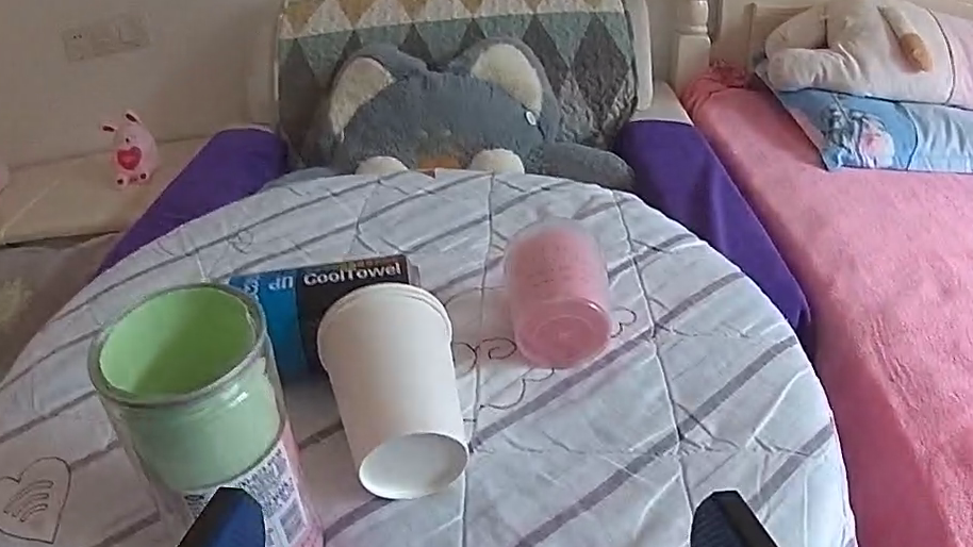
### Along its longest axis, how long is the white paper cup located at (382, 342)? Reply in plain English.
Physically, the white paper cup located at (382, 342) is about 11.0 centimeters in length.

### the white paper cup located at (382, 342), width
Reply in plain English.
The white paper cup located at (382, 342) has a width of 5.9 centimeters.

